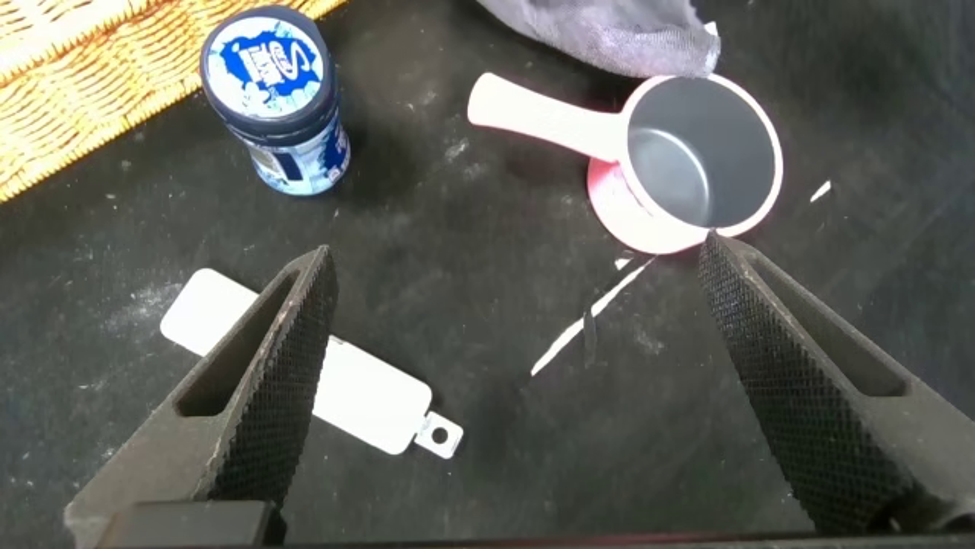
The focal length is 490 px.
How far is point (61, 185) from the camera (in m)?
0.24
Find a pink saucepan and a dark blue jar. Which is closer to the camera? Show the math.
Pink saucepan: at (693, 153), depth ≈ 29.2 cm
Dark blue jar: at (274, 99), depth ≈ 18.2 cm
Comparison: 18.2 < 29.2
Closer: dark blue jar
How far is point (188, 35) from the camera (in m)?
0.23
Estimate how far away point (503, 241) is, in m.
0.27
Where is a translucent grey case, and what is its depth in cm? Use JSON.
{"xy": [366, 401], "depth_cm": 22.9}
